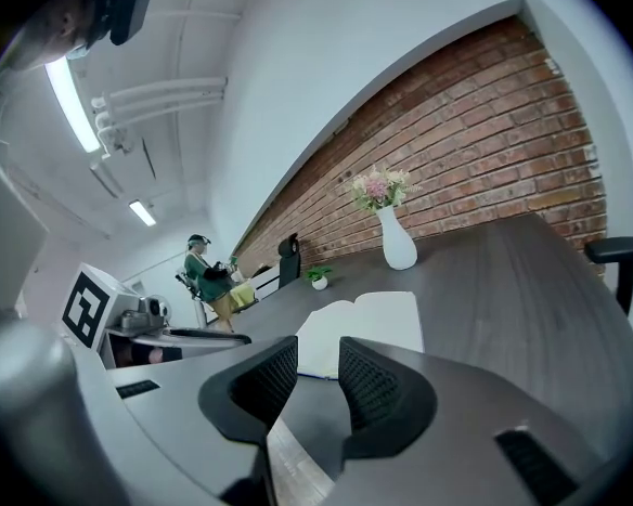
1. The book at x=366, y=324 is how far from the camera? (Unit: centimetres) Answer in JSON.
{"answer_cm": 30}
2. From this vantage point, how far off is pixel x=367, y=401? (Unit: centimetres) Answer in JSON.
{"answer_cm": 7}
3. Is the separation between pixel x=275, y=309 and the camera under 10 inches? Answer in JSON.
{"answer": false}
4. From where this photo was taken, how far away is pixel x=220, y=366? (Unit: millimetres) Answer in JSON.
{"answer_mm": 57}
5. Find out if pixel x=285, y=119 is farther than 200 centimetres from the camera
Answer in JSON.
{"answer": false}
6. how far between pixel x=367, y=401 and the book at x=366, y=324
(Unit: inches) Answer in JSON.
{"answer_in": 10}
